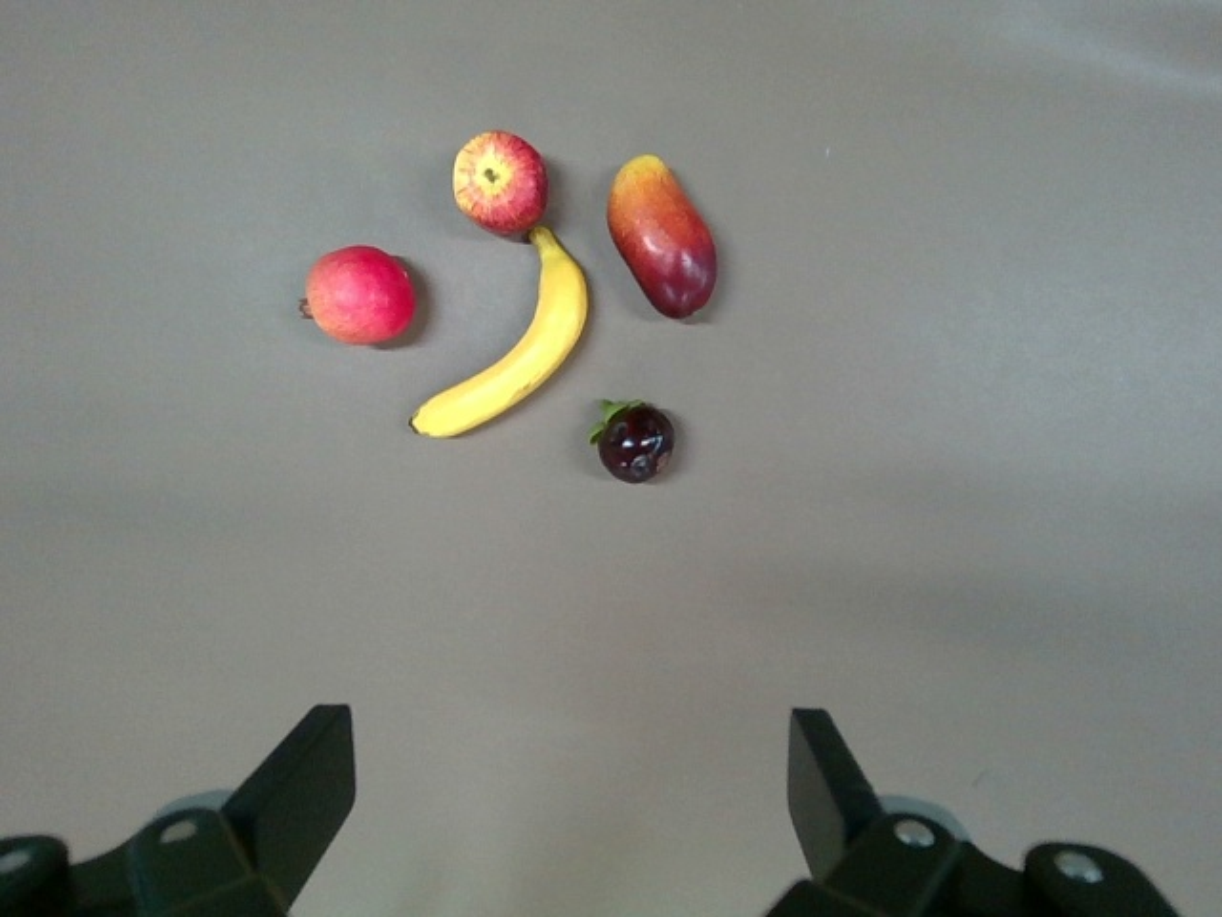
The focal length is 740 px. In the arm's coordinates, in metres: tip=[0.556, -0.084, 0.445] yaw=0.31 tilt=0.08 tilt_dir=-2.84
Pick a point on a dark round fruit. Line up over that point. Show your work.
Dark round fruit: at (632, 440)
Spot straight below the gripper: (647, 494)
Error right in the image ≈ -0.008 m
Error up in the image ≈ 0.047 m
Image right, in the arm's axes = (cos(yaw), sin(yaw)) = (cos(0.31), sin(0.31)) = (0.952, 0.305)
Image up, in the arm's axes = (-sin(yaw), cos(yaw)) = (-0.305, 0.952)
Move = error right × image right + error up × image up = -0.008 × (0.952, 0.305) + 0.047 × (-0.305, 0.952) = (-0.022, 0.042) m
New position = tip + move = (0.556, -0.084) + (-0.022, 0.042) = (0.534, -0.042) m
Distance to move = √((-0.022)² + 0.042²) = 0.047 m
Lined up before the move (within 0.02 m)? 0.047 ≥ 0.02, so no
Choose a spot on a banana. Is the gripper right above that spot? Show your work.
Banana: at (516, 365)
Spot straight below the gripper: (647, 494)
Error right in the image ≈ -0.097 m
Error up in the image ≈ 0.104 m
Image right, in the arm's axes = (cos(yaw), sin(yaw)) = (cos(0.31), sin(0.31)) = (0.952, 0.305)
Image up, in the arm's axes = (-sin(yaw), cos(yaw)) = (-0.305, 0.952)
Move = error right × image right + error up × image up = -0.097 × (0.952, 0.305) + 0.104 × (-0.305, 0.952) = (-0.124, 0.069) m
New position = tip + move = (0.556, -0.084) + (-0.124, 0.069) = (0.432, -0.015) m
Distance to move = √((-0.124)² + 0.069²) = 0.142 m
Lined up (within 0.02 m)? 0.142 ≥ 0.02, so no
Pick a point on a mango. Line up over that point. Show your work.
Mango: at (661, 234)
Spot straight below the gripper: (647, 494)
Error right in the image ≈ 0.015 m
Error up in the image ≈ 0.196 m
Image right, in the arm's axes = (cos(yaw), sin(yaw)) = (cos(0.31), sin(0.31)) = (0.952, 0.305)
Image up, in the arm's axes = (-sin(yaw), cos(yaw)) = (-0.305, 0.952)
Move = error right × image right + error up × image up = 0.015 × (0.952, 0.305) + 0.196 × (-0.305, 0.952) = (-0.045, 0.191) m
New position = tip + move = (0.556, -0.084) + (-0.045, 0.191) = (0.511, 0.107) m
Distance to move = √((-0.045)² + 0.191²) = 0.196 m
Lined up before the move (within 0.02 m)? 0.196 ≥ 0.02, so no
